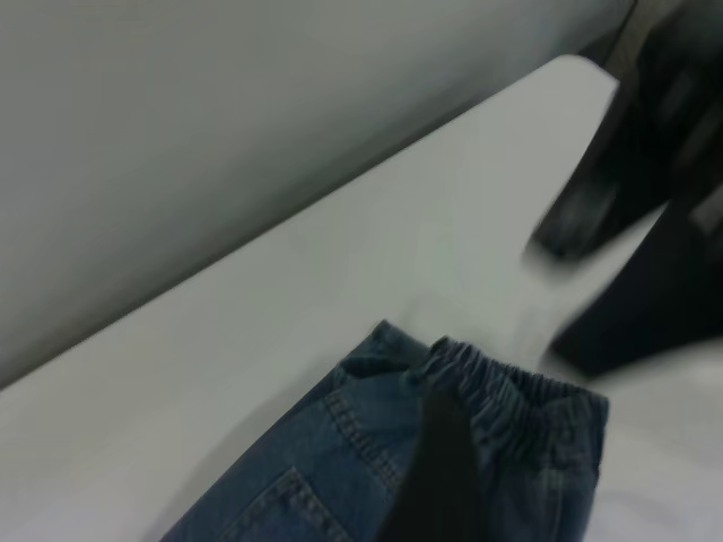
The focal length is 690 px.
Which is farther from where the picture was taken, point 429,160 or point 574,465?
point 429,160

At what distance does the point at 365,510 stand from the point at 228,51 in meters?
0.30

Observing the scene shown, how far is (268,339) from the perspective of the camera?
1.634 ft

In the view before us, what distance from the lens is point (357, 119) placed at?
607mm

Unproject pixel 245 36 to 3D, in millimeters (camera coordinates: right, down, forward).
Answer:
(-79, -155, 444)

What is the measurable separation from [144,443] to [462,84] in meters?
0.46

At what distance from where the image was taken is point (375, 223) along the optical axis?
575 millimetres

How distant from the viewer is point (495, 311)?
53.1 cm

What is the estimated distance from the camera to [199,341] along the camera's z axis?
492 mm

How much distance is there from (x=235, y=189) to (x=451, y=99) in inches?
10.52

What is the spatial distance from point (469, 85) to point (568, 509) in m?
0.44

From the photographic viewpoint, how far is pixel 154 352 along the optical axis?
48.3 cm

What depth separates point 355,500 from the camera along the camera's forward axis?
0.42 metres

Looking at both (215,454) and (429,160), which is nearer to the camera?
(215,454)

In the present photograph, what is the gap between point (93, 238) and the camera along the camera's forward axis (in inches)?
18.98

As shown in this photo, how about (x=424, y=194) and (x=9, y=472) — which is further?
(x=424, y=194)

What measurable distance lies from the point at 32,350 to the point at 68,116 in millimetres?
209

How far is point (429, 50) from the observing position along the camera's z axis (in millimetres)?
613

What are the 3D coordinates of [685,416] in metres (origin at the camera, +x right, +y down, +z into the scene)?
(0.220, 0.096, 0.487)

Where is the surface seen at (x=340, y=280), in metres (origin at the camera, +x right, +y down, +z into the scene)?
(-0.022, 0.001, 0.535)

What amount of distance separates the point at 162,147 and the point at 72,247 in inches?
3.64
